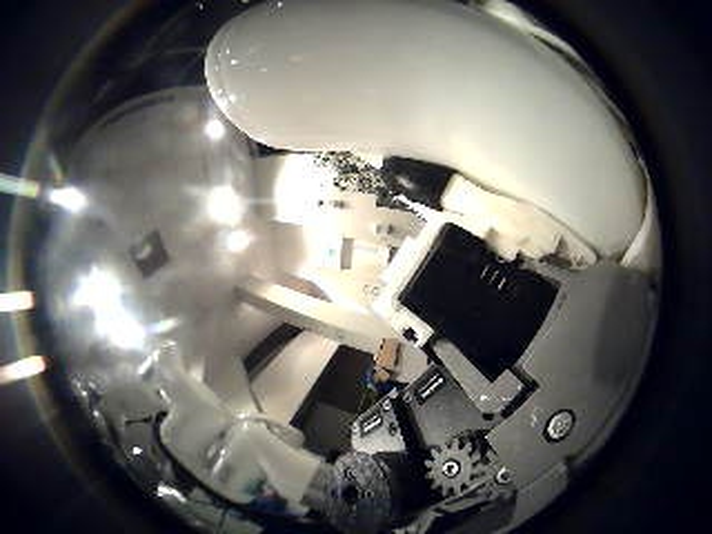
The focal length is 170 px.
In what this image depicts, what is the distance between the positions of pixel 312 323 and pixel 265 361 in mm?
2147

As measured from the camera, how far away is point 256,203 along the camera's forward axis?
3.285m

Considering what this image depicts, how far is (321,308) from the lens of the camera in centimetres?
303.0

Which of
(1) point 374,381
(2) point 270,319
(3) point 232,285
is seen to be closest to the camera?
(1) point 374,381

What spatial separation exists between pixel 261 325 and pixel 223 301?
1.431 meters

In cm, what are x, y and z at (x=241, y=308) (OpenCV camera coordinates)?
(-255.6, 104.3, 336.5)

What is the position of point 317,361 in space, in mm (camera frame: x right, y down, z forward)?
(-847, 2301, 3553)

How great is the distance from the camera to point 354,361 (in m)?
4.008

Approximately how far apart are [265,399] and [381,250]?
3925mm

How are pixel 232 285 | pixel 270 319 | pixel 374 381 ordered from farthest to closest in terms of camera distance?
pixel 270 319
pixel 232 285
pixel 374 381

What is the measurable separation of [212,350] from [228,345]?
1.406ft

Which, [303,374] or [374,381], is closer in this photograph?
[374,381]

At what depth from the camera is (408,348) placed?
2.027m

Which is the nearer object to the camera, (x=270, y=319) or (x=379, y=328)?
(x=379, y=328)

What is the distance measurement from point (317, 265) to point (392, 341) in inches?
93.63

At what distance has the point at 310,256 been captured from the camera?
3.778m

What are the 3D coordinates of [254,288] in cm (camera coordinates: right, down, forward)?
(-212.1, 55.1, 331.4)

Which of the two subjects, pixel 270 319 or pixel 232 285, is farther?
pixel 270 319

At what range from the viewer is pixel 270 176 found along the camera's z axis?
296.0 cm

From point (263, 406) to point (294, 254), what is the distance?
3421mm

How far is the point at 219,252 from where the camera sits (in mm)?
2682

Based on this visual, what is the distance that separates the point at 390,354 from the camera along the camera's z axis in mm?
1978

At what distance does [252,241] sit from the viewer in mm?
3388
